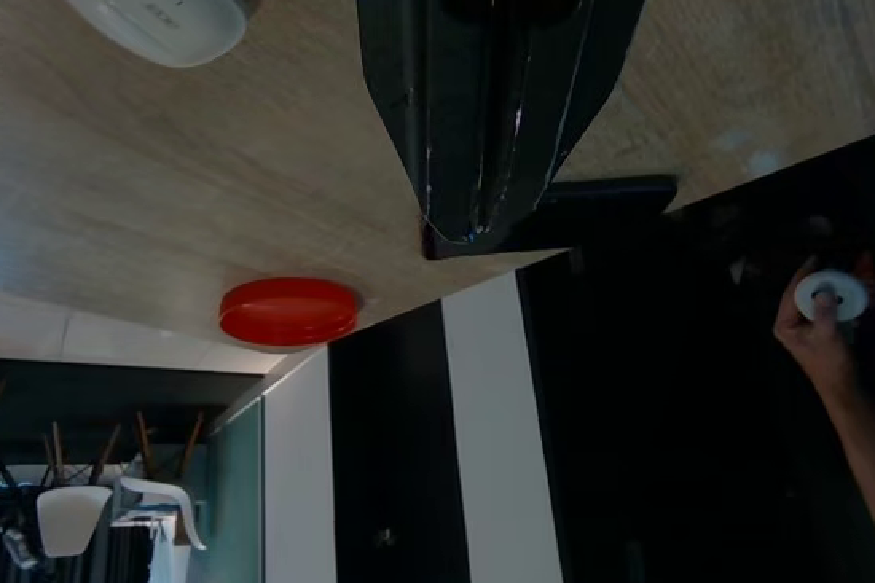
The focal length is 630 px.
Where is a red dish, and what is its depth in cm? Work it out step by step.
Position in the image: (287, 309)
Opposite edges: (219, 313), (357, 313)
Size in pixels = 357 - 219 = 138 px
Physical size ~ 12.0 cm
Distance from the camera = focal length * physical size / size in pixels = 630 * 12.0 / 138 = 54.8 cm
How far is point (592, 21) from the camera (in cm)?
6.5
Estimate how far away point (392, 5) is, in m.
0.065
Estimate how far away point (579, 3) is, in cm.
6.3
